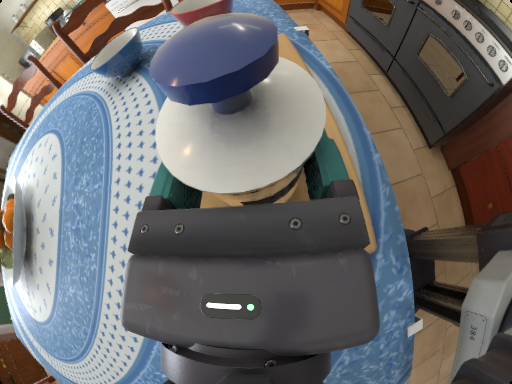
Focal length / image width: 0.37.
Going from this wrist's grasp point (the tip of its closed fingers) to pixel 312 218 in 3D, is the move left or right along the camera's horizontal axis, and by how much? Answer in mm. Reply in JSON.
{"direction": "right", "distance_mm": 24}

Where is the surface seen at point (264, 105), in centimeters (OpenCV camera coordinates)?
(0.3, -3.2, 6.7)

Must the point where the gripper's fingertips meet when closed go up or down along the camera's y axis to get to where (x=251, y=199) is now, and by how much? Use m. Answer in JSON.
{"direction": "down", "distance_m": 0.037}

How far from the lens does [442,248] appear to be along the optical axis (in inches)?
15.34

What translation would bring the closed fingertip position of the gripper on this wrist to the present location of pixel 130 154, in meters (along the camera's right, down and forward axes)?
(-0.180, -0.022, 0.109)

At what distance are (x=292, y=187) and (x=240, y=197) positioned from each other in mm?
42

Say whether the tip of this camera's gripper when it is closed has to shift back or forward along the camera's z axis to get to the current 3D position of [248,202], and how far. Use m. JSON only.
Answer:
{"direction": "back", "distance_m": 0.025}

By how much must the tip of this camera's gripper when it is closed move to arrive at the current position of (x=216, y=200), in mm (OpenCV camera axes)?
(-34, 41, 57)

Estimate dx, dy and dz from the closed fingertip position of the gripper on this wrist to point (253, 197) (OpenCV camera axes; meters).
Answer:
(0.003, 0.035, -0.033)

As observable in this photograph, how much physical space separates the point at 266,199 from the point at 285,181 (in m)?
0.02

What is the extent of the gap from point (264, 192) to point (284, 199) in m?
0.05

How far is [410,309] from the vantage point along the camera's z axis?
143 millimetres

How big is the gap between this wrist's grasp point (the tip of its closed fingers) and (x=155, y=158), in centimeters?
16.3

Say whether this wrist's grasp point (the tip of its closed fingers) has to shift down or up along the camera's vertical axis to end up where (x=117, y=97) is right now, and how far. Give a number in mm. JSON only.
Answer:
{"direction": "up", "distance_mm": 156}

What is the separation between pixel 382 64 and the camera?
3.198ft

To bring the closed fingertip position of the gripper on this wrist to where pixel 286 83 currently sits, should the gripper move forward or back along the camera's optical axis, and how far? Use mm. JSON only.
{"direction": "back", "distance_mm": 57}

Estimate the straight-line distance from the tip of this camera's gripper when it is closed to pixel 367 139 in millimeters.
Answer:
158

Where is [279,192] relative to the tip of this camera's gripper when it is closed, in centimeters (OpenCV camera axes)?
(1.7, 3.3, -2.5)

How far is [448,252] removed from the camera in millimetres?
360

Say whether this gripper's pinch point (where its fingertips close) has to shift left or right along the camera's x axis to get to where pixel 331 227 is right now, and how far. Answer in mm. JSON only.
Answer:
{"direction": "right", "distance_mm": 30}
